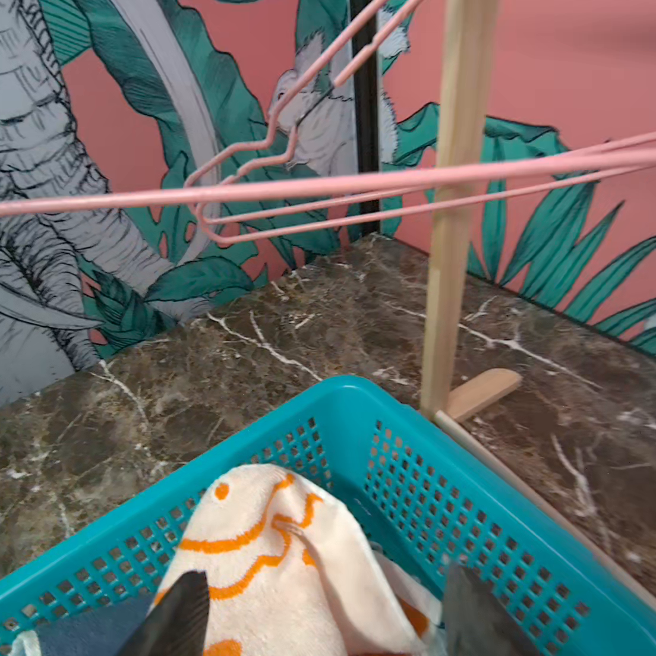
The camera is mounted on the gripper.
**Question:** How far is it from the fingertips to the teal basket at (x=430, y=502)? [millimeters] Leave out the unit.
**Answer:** 215

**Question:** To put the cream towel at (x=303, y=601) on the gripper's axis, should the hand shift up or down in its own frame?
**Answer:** down

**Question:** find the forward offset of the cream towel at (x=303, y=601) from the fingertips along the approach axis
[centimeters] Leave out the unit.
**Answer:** 9.5

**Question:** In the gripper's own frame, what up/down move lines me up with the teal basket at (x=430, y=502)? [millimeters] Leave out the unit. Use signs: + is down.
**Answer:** 127

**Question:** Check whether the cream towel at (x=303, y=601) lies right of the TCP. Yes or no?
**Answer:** no

